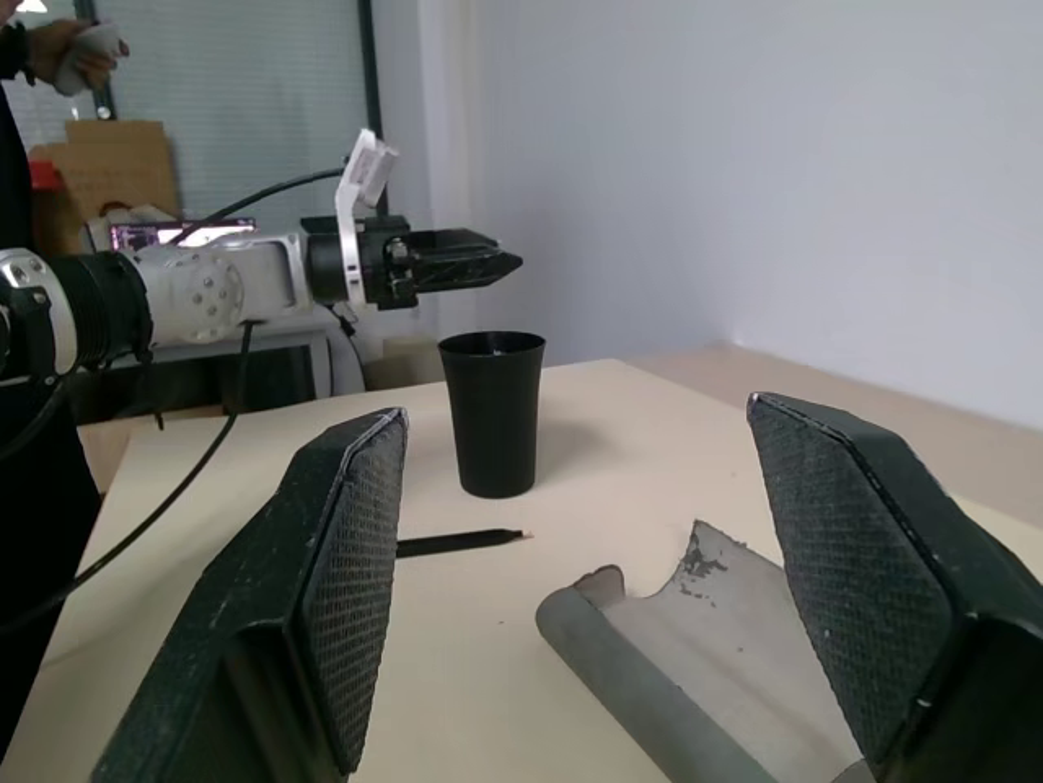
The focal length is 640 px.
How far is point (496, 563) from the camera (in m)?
0.409
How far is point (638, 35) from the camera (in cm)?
91.9
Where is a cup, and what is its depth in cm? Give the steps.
Location: (486, 423)
Opposite edges: (452, 415), (536, 415)
Span in the image = 536 - 452 = 84 px
Real span ≈ 6.4 cm
Depth = focal length · real span / span in the image = 640 · 6.4 / 84 = 48.8 cm
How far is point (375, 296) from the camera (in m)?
0.445
